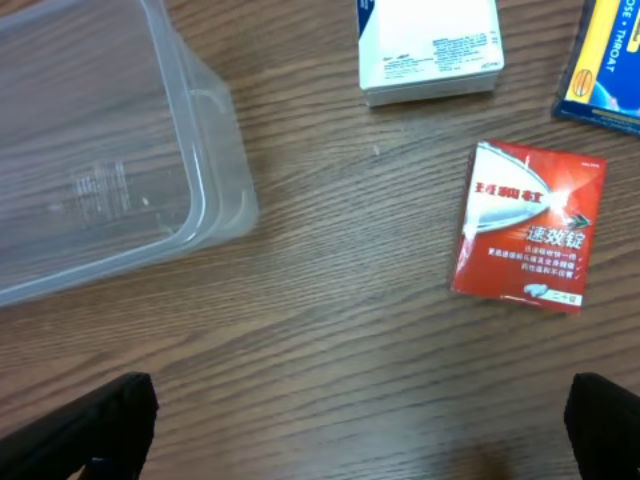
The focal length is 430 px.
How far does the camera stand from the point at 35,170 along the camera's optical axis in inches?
13.27

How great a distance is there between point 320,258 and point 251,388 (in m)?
0.101

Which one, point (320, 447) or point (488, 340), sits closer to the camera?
point (488, 340)

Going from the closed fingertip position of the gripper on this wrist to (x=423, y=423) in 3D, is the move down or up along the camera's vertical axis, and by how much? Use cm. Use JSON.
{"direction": "down", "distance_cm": 8.3}

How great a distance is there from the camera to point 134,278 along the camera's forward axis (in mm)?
318

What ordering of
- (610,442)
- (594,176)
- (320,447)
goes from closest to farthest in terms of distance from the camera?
(610,442) → (594,176) → (320,447)

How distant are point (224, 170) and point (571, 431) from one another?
21.7 centimetres

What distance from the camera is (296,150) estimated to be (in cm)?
29.2

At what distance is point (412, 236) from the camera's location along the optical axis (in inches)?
10.79

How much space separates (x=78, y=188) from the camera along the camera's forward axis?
1.079ft

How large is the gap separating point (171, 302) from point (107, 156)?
0.379ft

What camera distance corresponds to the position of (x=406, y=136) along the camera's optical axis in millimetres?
276

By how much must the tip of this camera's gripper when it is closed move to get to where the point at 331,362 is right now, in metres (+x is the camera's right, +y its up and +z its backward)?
(0.000, -0.046, -0.191)

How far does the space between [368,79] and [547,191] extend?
0.389 feet

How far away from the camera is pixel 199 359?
0.306m

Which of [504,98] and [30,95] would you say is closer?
[504,98]

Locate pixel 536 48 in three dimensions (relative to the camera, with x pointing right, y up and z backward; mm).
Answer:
(135, 119, -258)

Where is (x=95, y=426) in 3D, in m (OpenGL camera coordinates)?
(-0.039, -0.033, -0.079)

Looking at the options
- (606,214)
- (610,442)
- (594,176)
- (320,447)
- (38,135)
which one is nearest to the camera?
(610,442)

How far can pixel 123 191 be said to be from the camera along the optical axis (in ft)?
1.052

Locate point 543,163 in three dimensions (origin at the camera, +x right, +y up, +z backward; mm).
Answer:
(124, 42, -230)

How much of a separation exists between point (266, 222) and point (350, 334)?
93 millimetres

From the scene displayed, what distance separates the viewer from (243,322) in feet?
0.982

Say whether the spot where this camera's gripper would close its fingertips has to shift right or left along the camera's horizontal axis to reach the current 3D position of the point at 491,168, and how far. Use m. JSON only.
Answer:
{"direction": "right", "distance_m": 0.089}

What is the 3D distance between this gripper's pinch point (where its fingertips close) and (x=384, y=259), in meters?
0.188

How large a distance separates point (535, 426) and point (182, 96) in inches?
10.71

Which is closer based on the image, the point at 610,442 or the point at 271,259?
the point at 610,442
